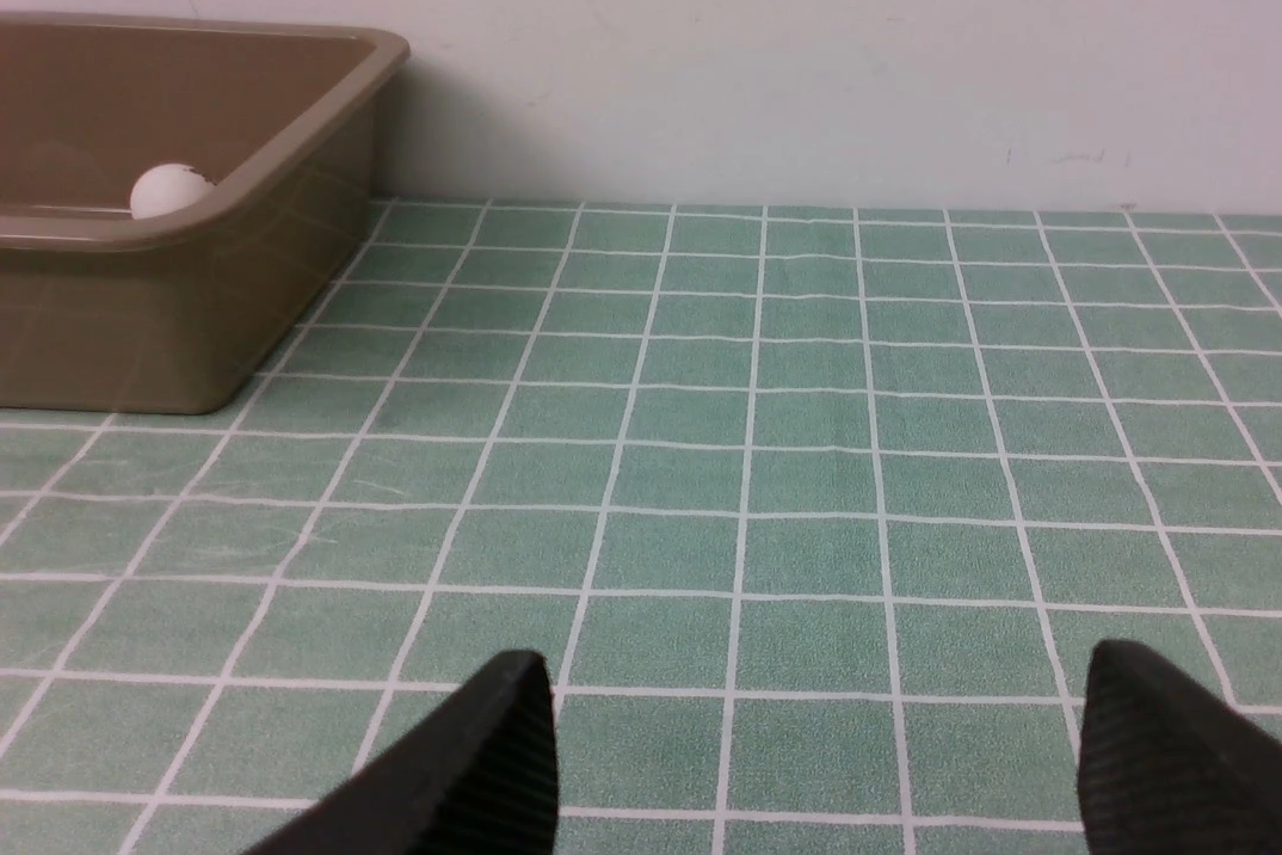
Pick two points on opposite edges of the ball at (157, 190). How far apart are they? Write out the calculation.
True size ≈ 3.4 cm
Endpoints: (130, 200), (202, 176)
Size in pixels = √((202 - 130)² + (200 - 176)²) = 76 px
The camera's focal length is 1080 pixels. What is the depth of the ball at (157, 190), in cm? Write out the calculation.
Depth = focal length × true size / size in pixels = 1080 × 3.4 / 76 = 48.3 cm
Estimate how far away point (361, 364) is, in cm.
44.3
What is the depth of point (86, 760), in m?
0.29
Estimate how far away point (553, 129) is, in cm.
55.8
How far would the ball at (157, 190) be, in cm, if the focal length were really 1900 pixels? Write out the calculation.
Depth = focal length × true size / size in pixels = 1900 × 3.4 / 76 = 85.0 cm
